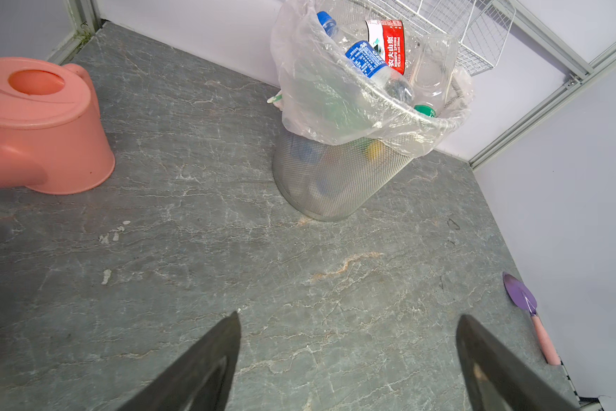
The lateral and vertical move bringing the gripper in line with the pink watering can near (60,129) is 29.9 cm to the left and 3.3 cm up.
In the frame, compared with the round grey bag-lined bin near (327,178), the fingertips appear lower.
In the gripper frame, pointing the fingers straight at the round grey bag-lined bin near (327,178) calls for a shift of 2.1 cm to the left and 5.9 cm down.
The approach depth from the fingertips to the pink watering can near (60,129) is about 19.4 cm.
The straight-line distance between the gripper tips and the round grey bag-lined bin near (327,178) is 29.7 cm.
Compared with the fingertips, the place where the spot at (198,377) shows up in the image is lower.
